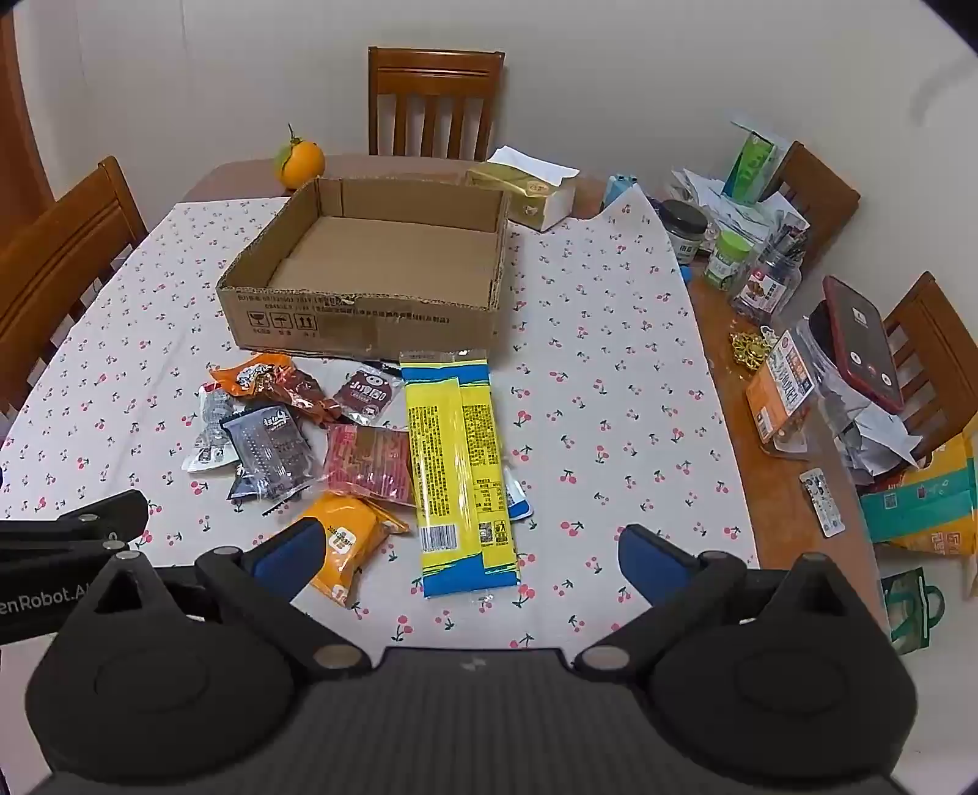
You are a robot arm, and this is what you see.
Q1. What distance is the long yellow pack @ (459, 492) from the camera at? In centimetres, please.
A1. 31

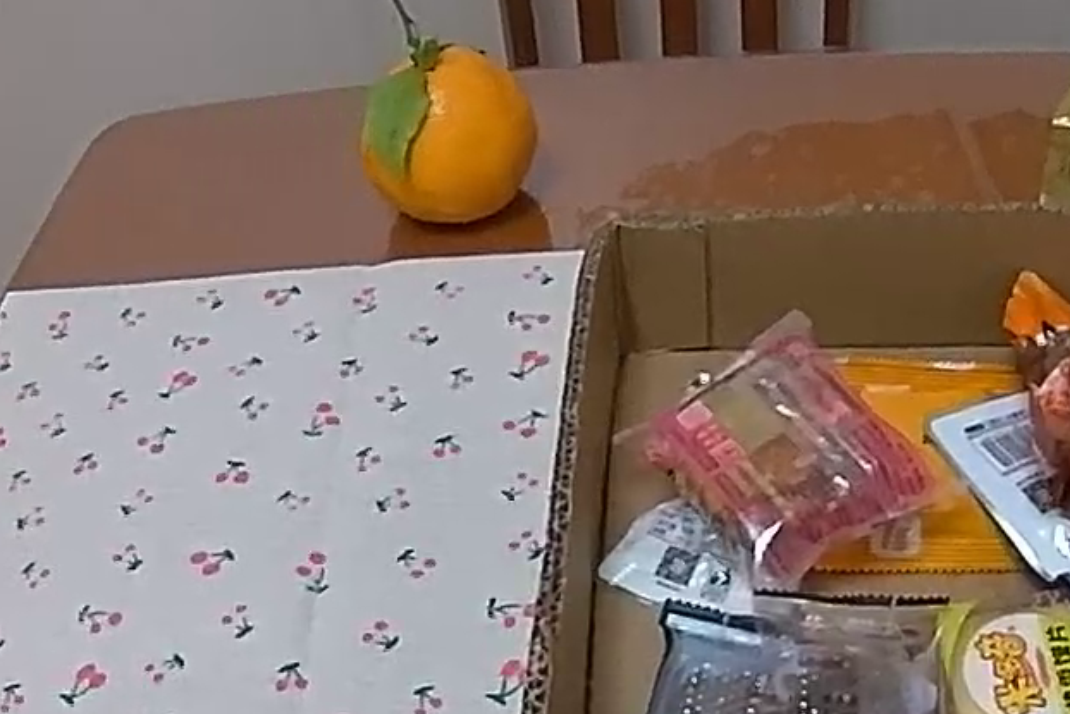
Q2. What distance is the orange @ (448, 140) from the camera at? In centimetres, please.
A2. 54

